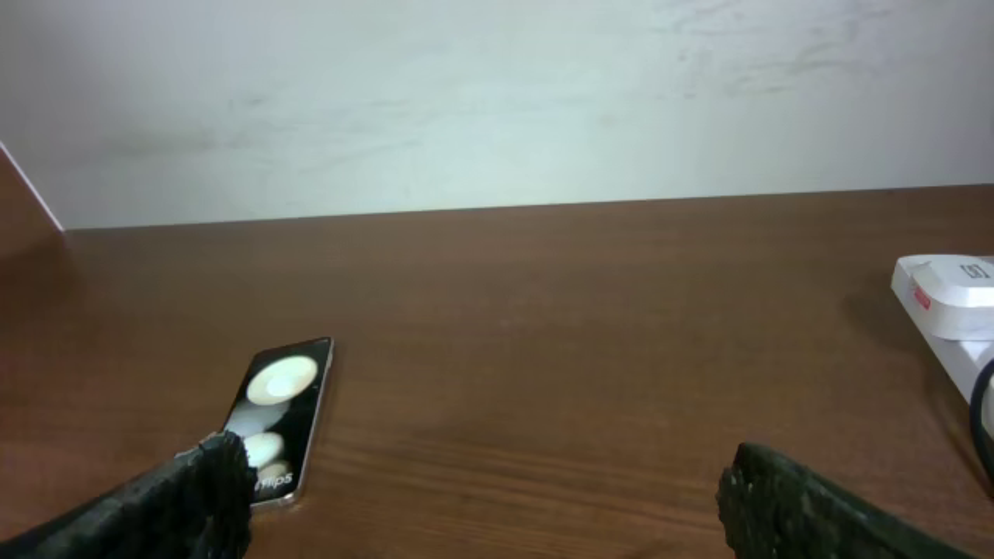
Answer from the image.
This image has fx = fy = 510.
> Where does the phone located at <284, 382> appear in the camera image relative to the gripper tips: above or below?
above
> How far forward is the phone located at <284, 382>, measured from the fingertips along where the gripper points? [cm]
25.1
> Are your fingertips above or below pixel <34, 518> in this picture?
above
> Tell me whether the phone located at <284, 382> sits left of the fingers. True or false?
true
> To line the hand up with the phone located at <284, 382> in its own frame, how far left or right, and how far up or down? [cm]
left by 16.4; down by 16.7
